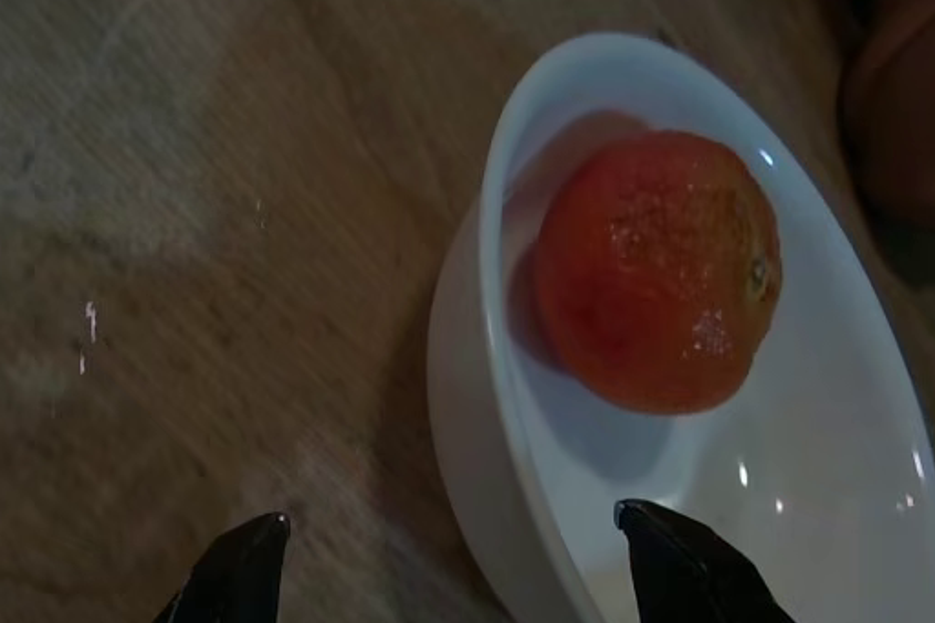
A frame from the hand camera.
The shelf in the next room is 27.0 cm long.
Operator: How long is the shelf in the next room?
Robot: The shelf in the next room is 27.0 cm long.
Operator: Give your best guess for how wide the orange fruit located at (x=658, y=265) is. Round it. Say it as you would aloud.
Robot: five centimetres
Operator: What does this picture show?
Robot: It shows a red-orange, tomato-like fruit in a white bowl on a wooden surface, seen from above a gripper's dark fingertips.
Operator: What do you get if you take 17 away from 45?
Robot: Taking 17 away from 45 leaves 28.
Operator: What's the 3D distance the orange fruit located at (x=658, y=265) to the white bowl located at (x=532, y=572)? Round it. Say it as you would aloud.
Robot: seven centimetres
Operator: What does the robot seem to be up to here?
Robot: Picking or placing a fruit
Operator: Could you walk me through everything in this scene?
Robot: A glossy white oval bowl sits on a worn brown wooden surface, with a round, tomato-like red-orange fruit inside it. Two dark gripper fingertips reach in from the bottom edge, and part of a reddish-brown object shows at the upper right. The lighting is quite dim.
Operator: the white bowl located at (x=532, y=572) vs the orange fruit located at (x=658, y=265), which is further away
Robot: the orange fruit
